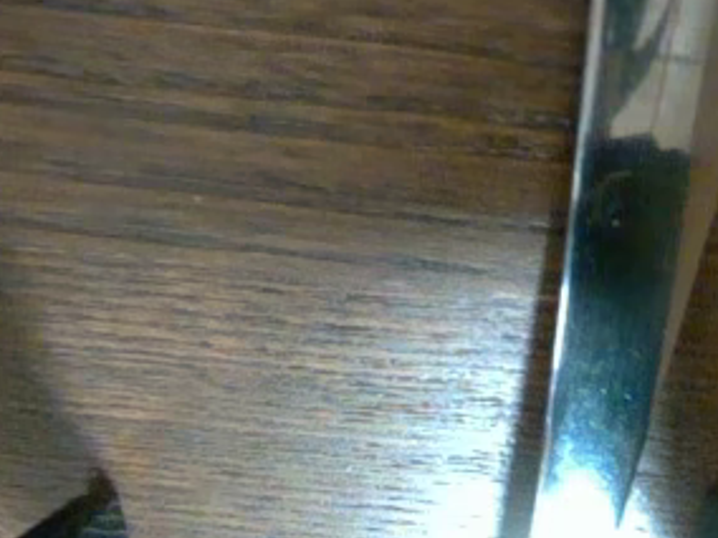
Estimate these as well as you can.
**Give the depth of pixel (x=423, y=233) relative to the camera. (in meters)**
0.080 meters.

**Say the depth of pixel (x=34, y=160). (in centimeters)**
7.9 centimeters.

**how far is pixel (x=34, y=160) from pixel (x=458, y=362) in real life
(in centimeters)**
4.7 centimeters.

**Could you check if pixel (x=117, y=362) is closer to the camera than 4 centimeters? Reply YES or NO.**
NO.

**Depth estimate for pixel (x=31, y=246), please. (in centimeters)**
8.3 centimeters.

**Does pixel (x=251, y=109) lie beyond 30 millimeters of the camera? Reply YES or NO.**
YES.

